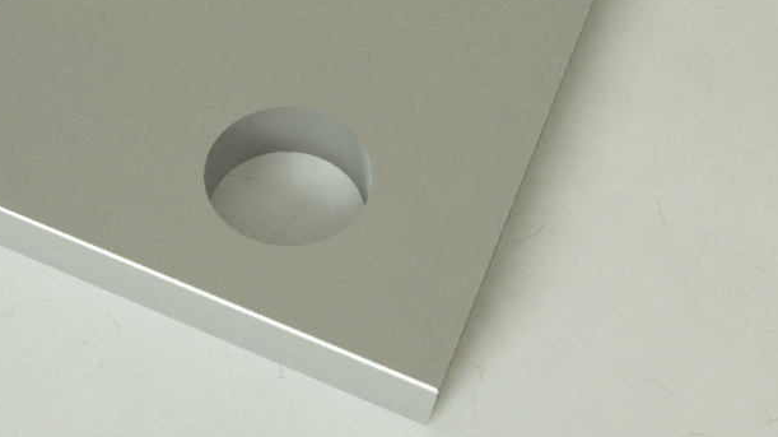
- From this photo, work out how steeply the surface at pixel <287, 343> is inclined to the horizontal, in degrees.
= 90
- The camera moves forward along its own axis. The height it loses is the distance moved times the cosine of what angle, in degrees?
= 32
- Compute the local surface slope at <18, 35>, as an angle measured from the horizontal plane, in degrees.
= 0
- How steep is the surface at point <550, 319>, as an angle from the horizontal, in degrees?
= 0
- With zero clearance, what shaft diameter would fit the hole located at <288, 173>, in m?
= 0.04
